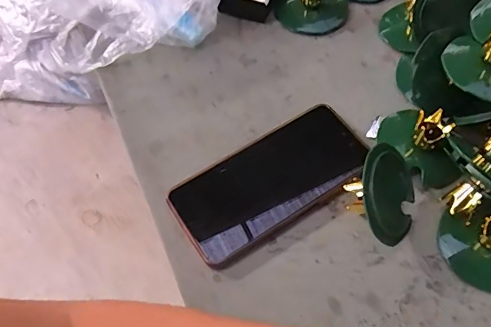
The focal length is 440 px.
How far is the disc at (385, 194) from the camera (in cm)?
33.3
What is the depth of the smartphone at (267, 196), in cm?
36.5
